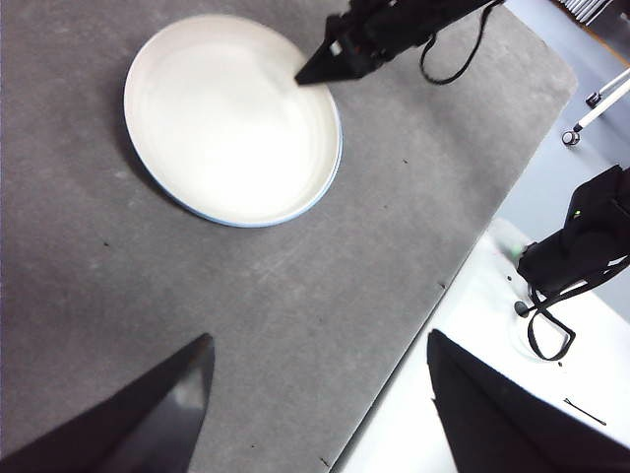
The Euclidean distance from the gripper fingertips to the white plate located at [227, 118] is three hundred ninety-four millimetres.
